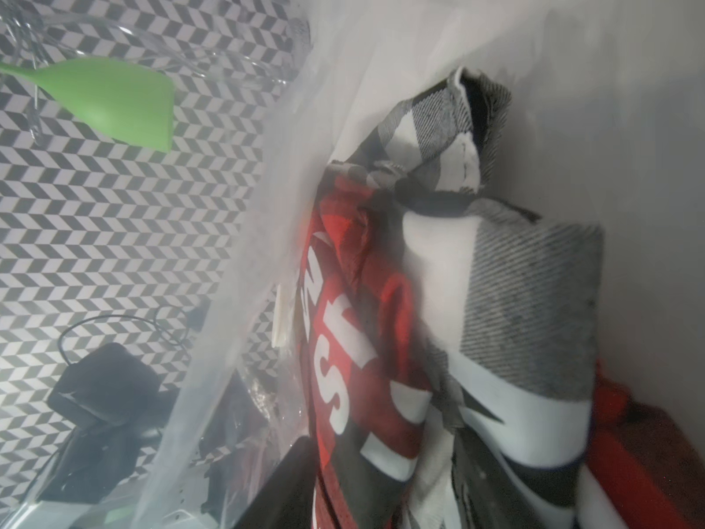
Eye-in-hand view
point <230, 191> camera distance (inches): 23.6
farther from viewpoint point <379, 320> vs point <200, 160>: point <200, 160>
depth reading for point <674, 135> (inches): 2.7
which farther point <514, 258> or point <76, 24>: point <76, 24>
sensor-to-point <402, 247> distance (inches): 3.7
point <514, 258> → point <402, 247> length (inches): 1.4
distance between point <200, 160> and point <379, 320> (inches): 23.2
